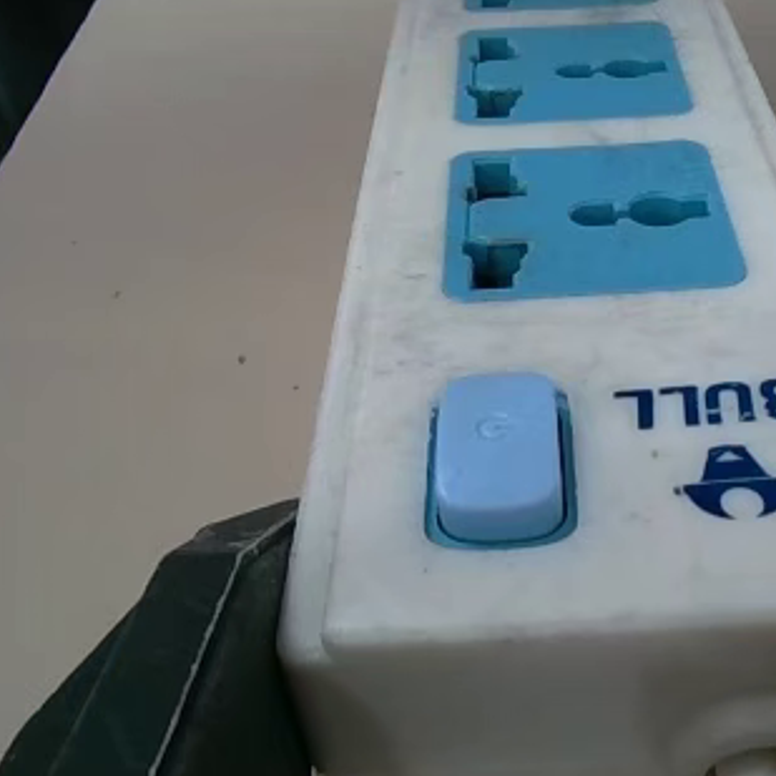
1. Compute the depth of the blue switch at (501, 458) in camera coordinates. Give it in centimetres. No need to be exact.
Roughly 8 centimetres.
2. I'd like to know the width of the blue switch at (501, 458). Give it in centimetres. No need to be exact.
I'd put it at 1 centimetre.
